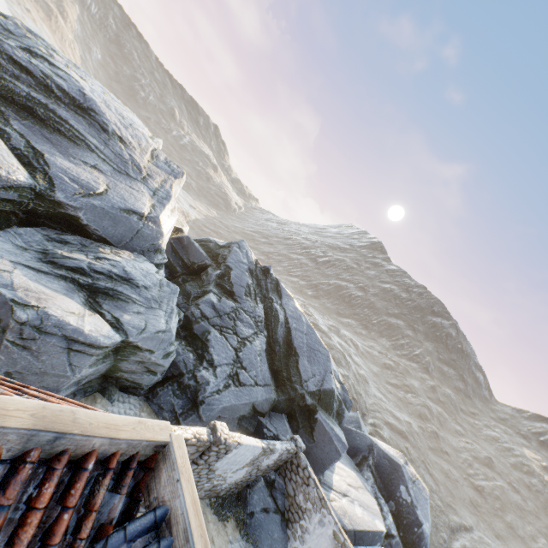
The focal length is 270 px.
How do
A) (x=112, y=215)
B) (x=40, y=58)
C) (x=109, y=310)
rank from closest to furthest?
(x=109, y=310), (x=112, y=215), (x=40, y=58)

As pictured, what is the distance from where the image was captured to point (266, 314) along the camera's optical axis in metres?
17.4

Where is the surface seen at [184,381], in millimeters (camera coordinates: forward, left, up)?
(11859, 3873, -4651)

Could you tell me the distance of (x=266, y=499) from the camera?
37.9 ft

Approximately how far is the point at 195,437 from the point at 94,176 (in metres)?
11.6

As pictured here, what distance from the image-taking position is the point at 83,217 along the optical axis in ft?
35.7

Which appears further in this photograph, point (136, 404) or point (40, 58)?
point (40, 58)

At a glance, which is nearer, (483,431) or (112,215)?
(112,215)

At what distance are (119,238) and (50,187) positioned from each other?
3.06m

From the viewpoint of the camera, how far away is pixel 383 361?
62.9 meters

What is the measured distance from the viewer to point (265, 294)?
18469 mm

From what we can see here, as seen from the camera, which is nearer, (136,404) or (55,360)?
(55,360)

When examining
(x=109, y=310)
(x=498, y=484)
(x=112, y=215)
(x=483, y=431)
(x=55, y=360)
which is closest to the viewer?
(x=55, y=360)

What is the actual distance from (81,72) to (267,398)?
2325cm

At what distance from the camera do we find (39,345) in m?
7.43

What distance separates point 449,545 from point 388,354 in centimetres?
4268

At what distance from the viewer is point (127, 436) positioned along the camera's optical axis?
2.06m

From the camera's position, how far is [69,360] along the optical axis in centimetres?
785

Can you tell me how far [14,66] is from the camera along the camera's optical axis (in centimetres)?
1190

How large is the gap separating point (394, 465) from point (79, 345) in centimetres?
2033

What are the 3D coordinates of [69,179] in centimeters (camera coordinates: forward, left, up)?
(1088, 811, 376)

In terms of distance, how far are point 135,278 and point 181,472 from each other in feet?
33.9

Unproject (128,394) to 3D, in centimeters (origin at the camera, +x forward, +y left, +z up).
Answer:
(1088, 576, -477)
